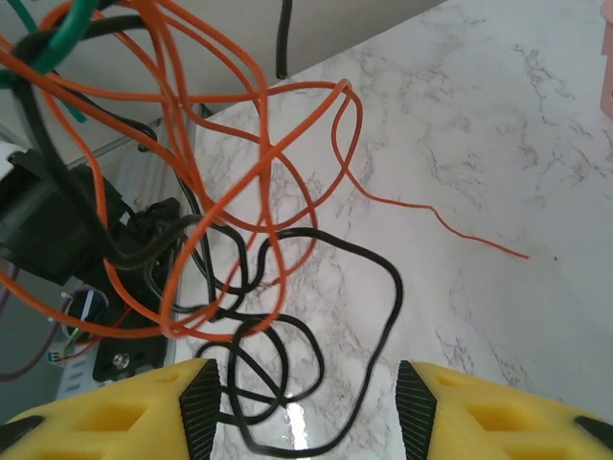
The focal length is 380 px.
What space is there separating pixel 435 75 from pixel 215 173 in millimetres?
262

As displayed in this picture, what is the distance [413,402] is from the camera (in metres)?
0.08

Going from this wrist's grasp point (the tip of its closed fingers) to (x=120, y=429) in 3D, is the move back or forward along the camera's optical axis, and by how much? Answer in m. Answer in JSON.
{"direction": "back", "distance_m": 0.021}

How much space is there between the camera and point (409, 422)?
84 mm

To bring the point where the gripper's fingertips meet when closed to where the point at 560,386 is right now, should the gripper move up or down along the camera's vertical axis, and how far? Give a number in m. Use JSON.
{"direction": "down", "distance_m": 0.046}

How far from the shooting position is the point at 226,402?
0.889 feet

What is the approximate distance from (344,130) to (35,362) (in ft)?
1.23

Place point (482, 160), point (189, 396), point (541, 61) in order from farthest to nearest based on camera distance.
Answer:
point (541, 61)
point (482, 160)
point (189, 396)

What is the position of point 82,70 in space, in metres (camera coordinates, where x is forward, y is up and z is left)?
(0.520, 0.226, 0.310)

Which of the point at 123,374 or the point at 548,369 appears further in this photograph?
the point at 123,374

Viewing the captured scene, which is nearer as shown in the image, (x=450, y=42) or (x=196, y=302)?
(x=196, y=302)

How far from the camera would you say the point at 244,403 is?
26.5 centimetres

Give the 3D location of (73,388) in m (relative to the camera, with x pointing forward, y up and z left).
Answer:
(0.342, -0.142, 0.213)

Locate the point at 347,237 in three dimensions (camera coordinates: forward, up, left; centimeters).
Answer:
(31.2, -0.3, -3.3)

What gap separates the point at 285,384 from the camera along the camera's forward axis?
260mm

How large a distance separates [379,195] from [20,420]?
289mm

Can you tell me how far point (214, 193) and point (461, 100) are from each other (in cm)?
27.0

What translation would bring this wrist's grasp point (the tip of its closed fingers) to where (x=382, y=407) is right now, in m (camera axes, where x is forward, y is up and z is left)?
(0.134, -0.070, -0.045)

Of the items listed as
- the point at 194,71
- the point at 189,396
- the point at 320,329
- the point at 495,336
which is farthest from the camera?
the point at 194,71

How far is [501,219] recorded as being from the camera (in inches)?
10.44

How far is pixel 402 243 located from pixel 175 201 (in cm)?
27.2

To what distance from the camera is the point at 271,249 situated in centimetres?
33.7

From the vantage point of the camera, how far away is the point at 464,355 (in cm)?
22.5

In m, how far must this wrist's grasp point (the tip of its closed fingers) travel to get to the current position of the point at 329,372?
0.17

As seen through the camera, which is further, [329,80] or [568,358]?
[329,80]

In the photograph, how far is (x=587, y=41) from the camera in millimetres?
327

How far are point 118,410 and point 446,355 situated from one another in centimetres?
20.3
